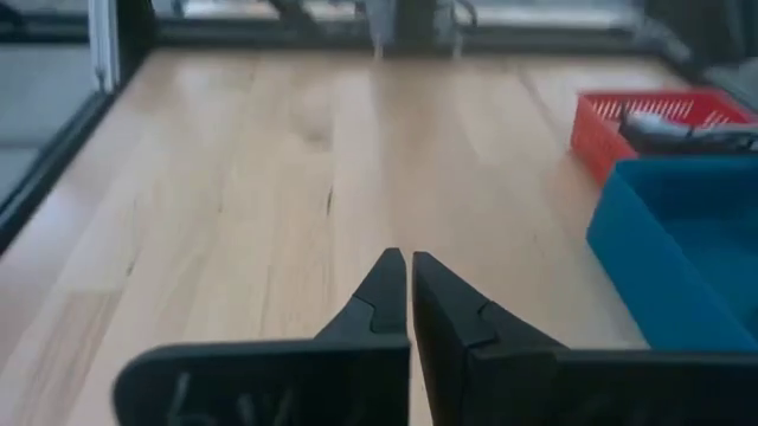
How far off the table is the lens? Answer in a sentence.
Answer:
The camera is at 22.9 centimeters.
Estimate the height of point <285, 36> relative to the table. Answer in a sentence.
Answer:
It's 1.8 centimeters up.
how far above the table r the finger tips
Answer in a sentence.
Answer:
The drop is 13.9 centimeters.
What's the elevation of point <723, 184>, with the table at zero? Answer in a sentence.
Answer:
Its height is 4.2 centimeters.
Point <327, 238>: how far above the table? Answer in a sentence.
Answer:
Its height is 0.0 centimeters.
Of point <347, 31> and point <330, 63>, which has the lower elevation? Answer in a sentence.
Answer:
It's point <330, 63>.
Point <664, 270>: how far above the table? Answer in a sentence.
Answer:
It's 5.4 centimeters up.
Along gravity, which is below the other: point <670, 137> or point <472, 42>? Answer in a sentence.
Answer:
It's point <472, 42>.
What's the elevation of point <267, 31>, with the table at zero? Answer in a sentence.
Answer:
Its height is 2.1 centimeters.
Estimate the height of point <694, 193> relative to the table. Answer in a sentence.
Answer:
Its height is 3.4 centimeters.
